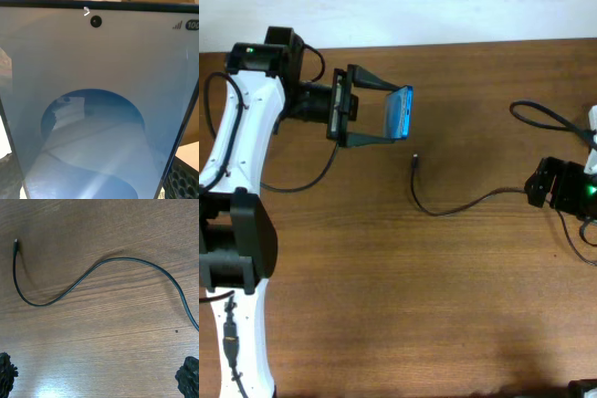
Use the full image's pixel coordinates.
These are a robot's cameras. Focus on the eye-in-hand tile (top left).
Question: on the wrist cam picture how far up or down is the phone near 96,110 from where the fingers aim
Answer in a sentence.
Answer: Viewed through the wrist-mounted camera, the phone near 96,110 is displaced vertically from the gripper's boresight by 3.9 cm up.

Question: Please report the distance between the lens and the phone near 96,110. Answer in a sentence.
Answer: The phone near 96,110 has a depth from the camera of 6.7 cm.

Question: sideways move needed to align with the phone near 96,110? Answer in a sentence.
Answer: The horizontal offset in the image from the tool tip to the phone near 96,110 is 0.1 cm to the right.

